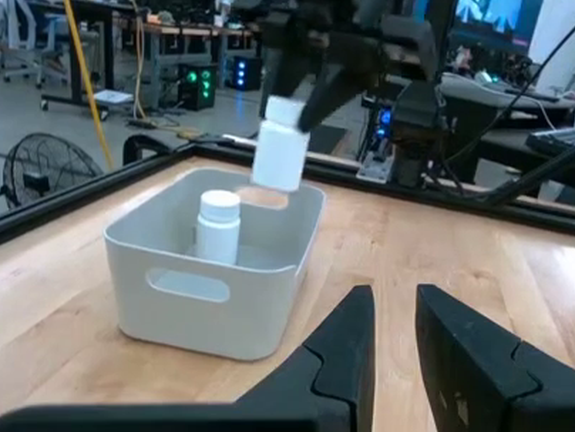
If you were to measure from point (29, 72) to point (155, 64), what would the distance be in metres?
1.333

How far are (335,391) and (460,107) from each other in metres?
1.090

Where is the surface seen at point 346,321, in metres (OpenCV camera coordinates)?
(0.011, 0.019, 0.084)

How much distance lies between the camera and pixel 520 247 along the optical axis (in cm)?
60.5

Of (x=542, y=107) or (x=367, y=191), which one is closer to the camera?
(x=367, y=191)

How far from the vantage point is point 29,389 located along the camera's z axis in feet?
1.017

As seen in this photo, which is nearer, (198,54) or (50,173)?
(50,173)

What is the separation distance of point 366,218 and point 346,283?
0.184 meters

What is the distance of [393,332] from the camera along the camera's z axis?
39.8 centimetres

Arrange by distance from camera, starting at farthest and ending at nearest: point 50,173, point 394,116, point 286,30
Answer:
point 50,173 → point 394,116 → point 286,30

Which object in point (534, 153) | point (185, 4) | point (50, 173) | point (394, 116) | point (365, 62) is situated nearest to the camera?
point (365, 62)

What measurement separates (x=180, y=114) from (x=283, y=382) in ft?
12.588

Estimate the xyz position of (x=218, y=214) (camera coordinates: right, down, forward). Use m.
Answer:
(-0.062, -0.001, 0.437)

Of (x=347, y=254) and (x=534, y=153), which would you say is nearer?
(x=347, y=254)

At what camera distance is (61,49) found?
4.154 metres

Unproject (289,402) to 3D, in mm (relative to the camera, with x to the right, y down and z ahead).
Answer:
(0, 22, 56)

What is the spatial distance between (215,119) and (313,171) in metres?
3.021

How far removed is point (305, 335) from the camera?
384 mm

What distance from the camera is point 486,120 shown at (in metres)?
1.022

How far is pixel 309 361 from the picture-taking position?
0.069m

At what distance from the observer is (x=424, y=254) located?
0.552 meters

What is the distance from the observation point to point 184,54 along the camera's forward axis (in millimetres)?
3928

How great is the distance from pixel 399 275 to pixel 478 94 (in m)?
0.713
